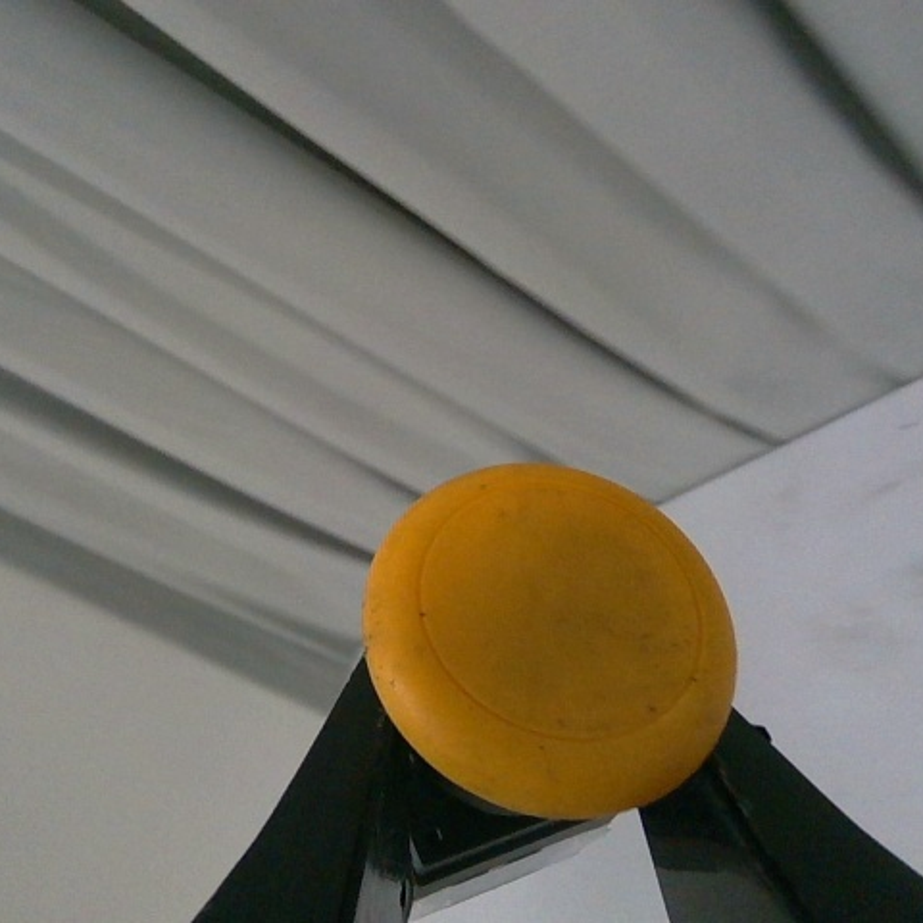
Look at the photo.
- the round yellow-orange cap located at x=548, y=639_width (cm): 3.6
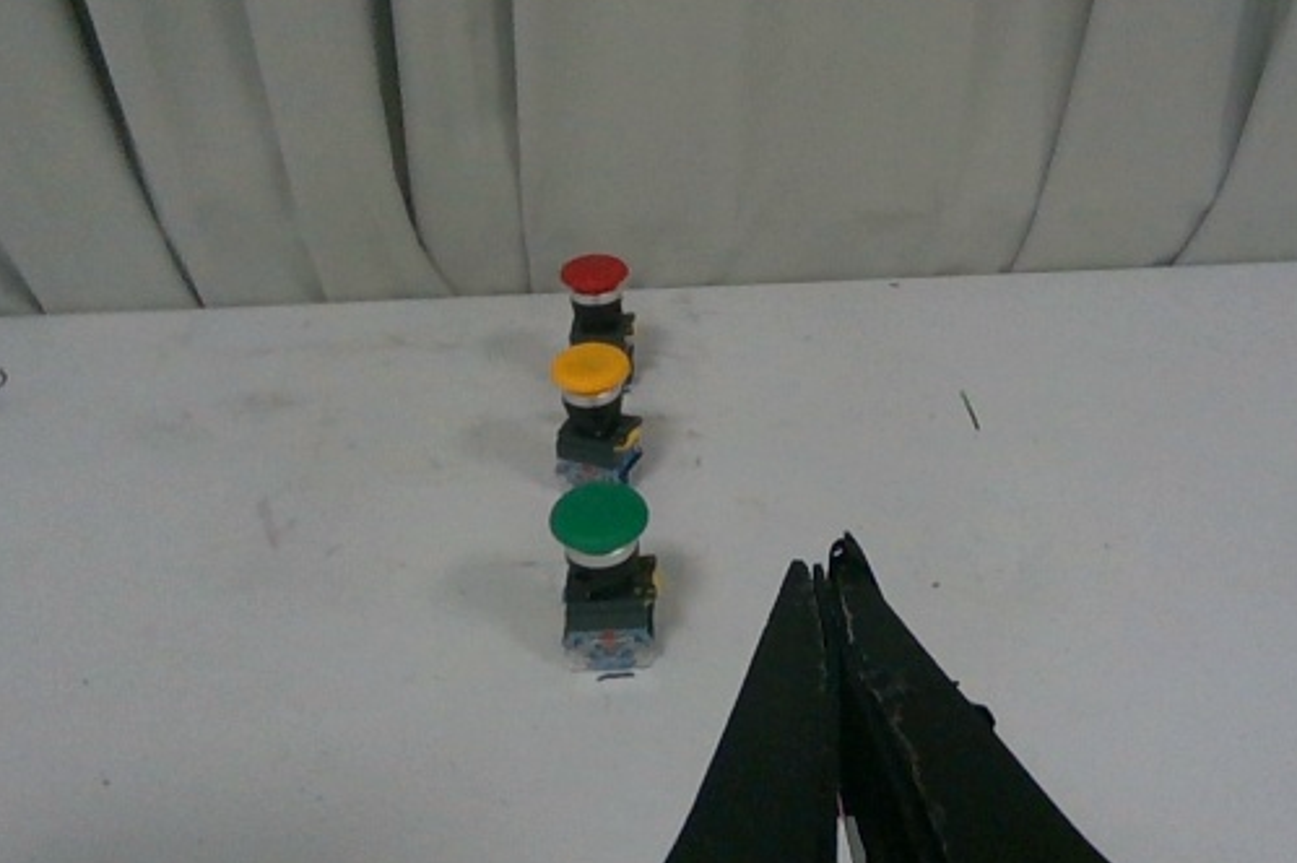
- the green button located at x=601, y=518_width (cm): 3.5
